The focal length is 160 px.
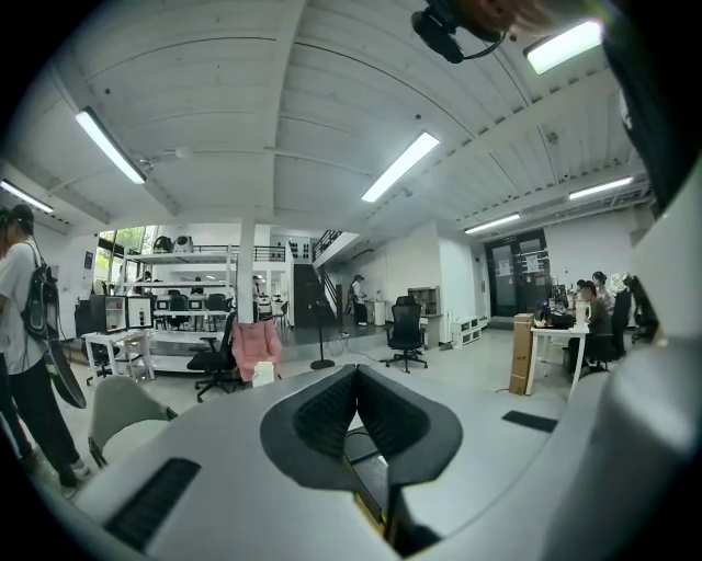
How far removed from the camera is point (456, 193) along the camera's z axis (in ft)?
7.865

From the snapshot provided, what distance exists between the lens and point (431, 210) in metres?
3.069

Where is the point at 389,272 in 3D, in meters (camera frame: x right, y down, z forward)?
(0.999, -0.286, 4.618)

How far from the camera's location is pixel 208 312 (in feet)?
6.080

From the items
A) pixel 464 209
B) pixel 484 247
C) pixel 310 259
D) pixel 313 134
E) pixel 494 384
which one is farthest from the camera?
pixel 310 259

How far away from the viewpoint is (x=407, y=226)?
3.858 meters

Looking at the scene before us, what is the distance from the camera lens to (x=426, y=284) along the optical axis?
3.600m

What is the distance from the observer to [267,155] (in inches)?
53.59

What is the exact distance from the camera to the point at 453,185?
7.203 ft

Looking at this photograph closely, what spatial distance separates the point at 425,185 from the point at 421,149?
1233 mm

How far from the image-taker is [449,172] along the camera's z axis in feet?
6.235

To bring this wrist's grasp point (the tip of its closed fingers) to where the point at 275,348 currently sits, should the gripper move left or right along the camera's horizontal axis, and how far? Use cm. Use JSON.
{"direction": "left", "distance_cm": 103.0}

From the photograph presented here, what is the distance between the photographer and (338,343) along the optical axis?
10.468ft

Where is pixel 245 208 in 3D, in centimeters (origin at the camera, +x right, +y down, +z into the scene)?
(-199.6, -134.9, 256.6)

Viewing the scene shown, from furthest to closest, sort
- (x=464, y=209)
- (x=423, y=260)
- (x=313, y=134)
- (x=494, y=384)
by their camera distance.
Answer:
(x=423, y=260), (x=464, y=209), (x=494, y=384), (x=313, y=134)

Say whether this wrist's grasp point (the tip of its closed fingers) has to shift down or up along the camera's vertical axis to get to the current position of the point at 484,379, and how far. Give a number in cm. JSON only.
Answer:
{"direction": "down", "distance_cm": 125.9}

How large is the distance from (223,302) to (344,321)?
12.378ft

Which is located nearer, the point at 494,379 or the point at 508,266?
the point at 494,379

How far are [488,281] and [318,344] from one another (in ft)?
16.799

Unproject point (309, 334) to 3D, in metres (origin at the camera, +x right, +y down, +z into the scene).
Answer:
(-1.046, 1.231, 3.720)

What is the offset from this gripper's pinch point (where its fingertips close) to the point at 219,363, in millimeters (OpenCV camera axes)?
(-1540, 870, 1365)

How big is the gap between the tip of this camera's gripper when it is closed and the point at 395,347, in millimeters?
2518

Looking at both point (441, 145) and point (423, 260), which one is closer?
point (441, 145)

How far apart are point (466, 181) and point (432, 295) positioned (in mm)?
2308

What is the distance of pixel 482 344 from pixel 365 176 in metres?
3.879

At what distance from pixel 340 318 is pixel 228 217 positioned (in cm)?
381.9

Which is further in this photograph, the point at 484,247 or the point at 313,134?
the point at 484,247
